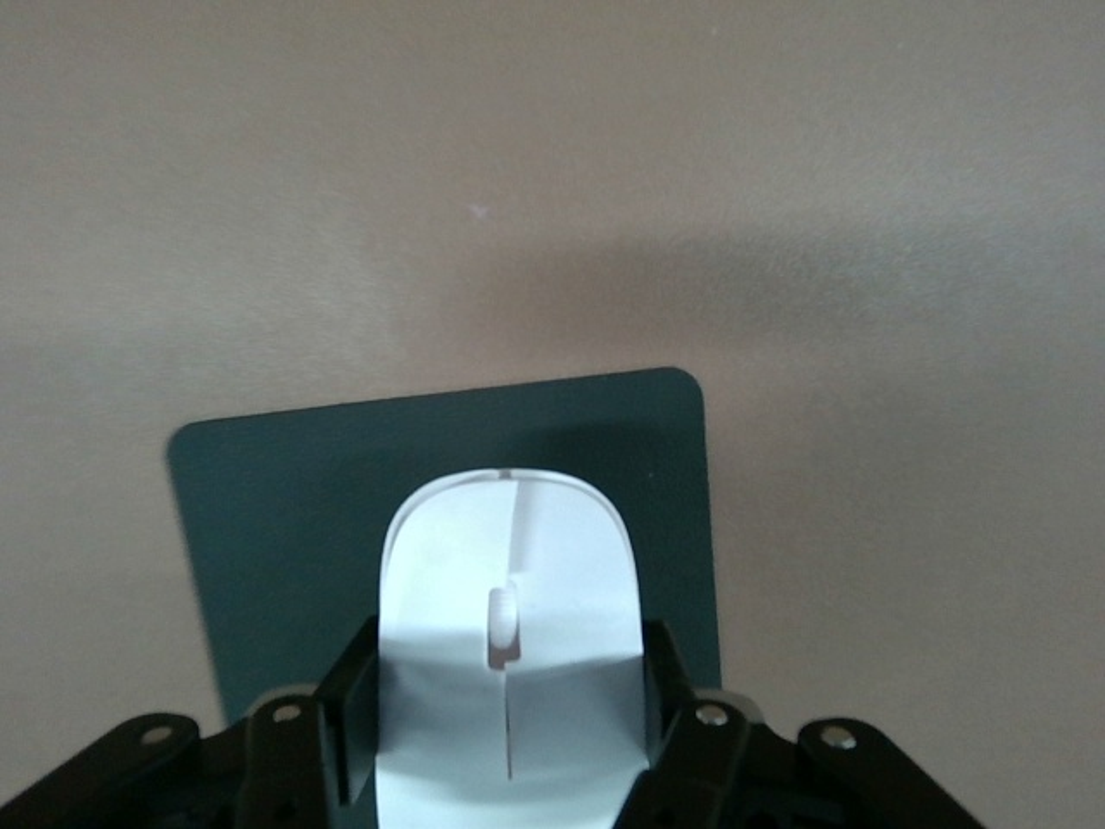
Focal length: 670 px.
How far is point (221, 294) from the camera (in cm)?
19.2
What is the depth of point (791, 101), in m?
0.193
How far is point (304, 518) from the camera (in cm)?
20.4
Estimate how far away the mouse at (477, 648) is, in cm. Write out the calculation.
True size ≈ 5.3 cm
Edges: (380, 648), (641, 648)
Size in the image = 641 - 380 = 261 px
Depth = focal length × true size / size in the image = 670 × 5.3 / 261 = 13.6 cm
